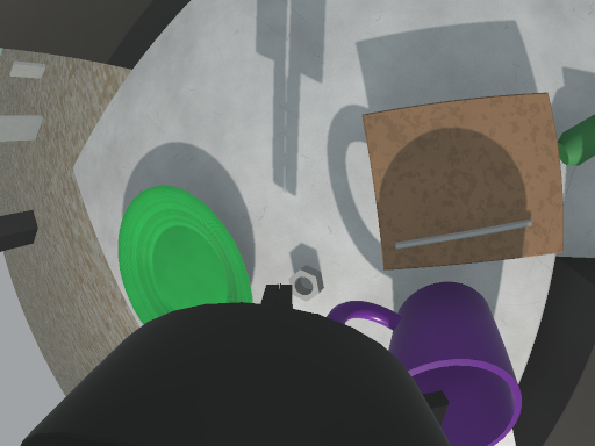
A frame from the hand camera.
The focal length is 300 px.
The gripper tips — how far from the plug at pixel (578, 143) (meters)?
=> 0.184 m.
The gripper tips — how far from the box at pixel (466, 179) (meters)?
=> 0.113 m.
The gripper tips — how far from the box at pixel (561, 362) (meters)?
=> 0.162 m.
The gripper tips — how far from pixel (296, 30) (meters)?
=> 0.168 m.
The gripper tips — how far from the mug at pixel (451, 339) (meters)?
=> 0.092 m.
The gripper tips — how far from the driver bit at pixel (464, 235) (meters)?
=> 0.101 m.
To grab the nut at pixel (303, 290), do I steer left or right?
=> Right.
